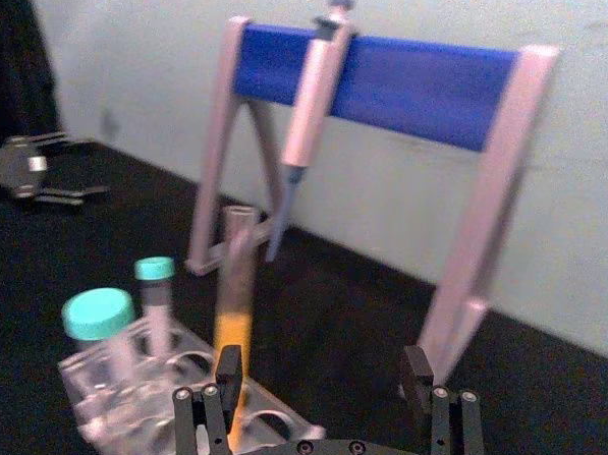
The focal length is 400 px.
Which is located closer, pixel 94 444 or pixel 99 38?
pixel 94 444

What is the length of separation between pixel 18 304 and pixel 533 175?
523 mm

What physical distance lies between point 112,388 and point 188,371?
0.053 metres

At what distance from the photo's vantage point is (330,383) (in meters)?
0.346

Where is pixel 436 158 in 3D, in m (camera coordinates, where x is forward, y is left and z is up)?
(0.433, -0.143, 0.075)

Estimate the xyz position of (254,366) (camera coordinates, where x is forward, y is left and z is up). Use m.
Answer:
(0.358, 0.045, -0.125)

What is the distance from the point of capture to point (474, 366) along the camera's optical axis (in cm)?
37.0

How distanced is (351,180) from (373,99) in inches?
7.53

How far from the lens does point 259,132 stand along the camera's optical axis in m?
0.485

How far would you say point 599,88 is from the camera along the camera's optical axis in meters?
0.327

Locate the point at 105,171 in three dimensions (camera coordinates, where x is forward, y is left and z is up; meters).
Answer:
(0.723, 0.359, 0.101)

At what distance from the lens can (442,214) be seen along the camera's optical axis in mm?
451

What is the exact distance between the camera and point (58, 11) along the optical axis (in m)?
0.780

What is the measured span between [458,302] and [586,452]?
0.499 ft

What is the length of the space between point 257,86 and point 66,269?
0.302 m

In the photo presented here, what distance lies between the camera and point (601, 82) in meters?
0.324

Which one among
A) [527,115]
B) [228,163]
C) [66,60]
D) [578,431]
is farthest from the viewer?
[66,60]

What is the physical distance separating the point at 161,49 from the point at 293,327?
1.658 ft

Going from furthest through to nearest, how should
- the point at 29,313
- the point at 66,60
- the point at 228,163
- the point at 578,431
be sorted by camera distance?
the point at 66,60, the point at 228,163, the point at 29,313, the point at 578,431

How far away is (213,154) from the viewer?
425 millimetres

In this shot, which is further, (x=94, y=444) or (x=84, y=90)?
(x=84, y=90)

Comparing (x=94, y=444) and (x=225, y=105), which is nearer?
(x=94, y=444)

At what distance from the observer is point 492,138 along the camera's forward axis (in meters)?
0.269
